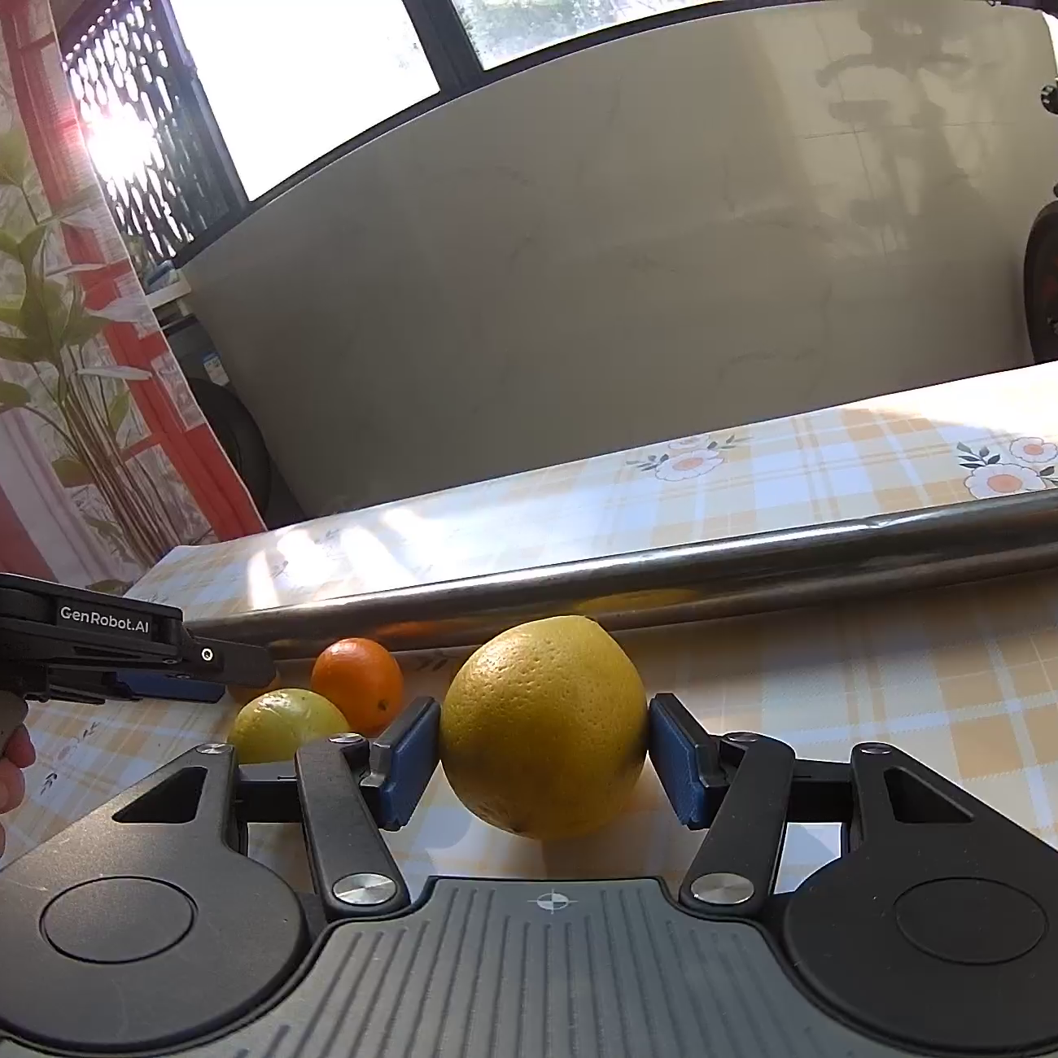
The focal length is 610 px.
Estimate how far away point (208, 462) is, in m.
0.950
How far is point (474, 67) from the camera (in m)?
1.065
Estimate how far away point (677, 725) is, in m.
0.113
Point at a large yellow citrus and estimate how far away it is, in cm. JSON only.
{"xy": [543, 718], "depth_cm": 11.8}
